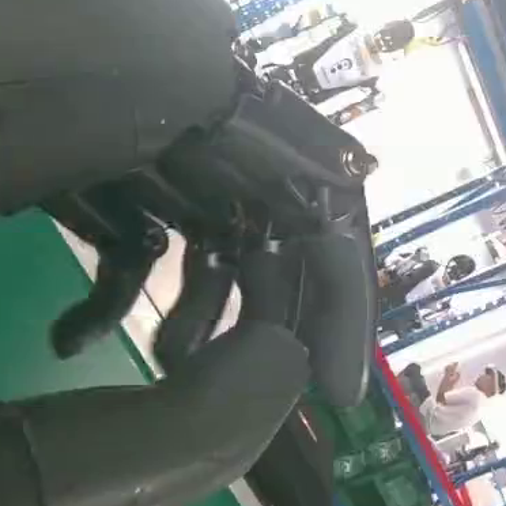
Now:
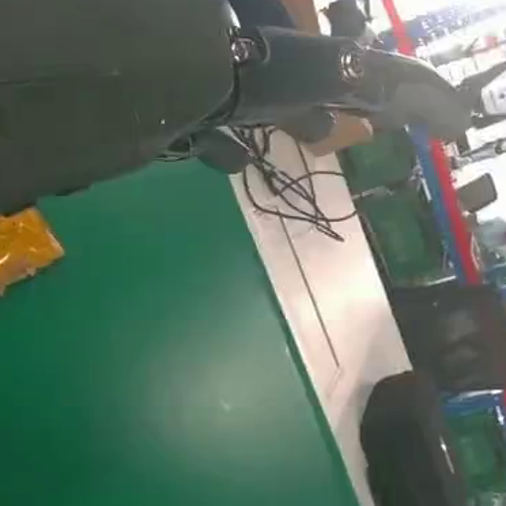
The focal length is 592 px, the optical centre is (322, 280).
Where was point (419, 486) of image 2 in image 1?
[285, 459]
